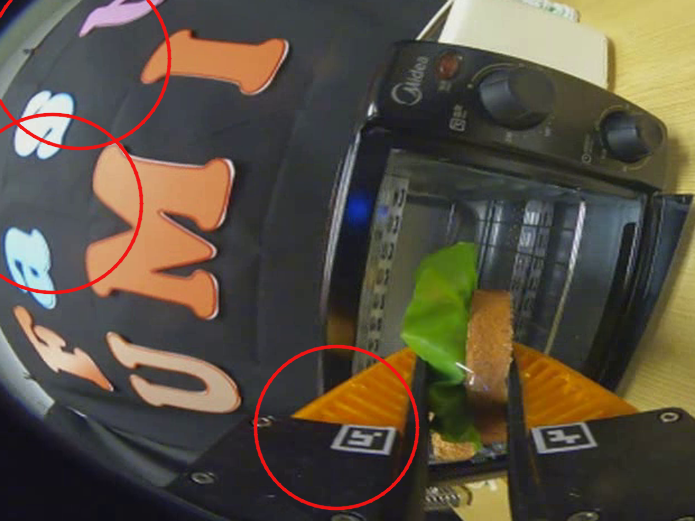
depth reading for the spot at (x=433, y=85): 14.7 cm
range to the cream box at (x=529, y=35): 20.2 cm
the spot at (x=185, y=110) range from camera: 62.5 cm
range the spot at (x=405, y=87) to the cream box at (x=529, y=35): 15.8 cm
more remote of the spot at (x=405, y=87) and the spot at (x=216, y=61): the spot at (x=216, y=61)
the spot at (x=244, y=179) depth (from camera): 66.9 cm
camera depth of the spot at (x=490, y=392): 10.7 cm
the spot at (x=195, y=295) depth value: 73.2 cm
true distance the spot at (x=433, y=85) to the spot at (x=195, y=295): 71.2 cm
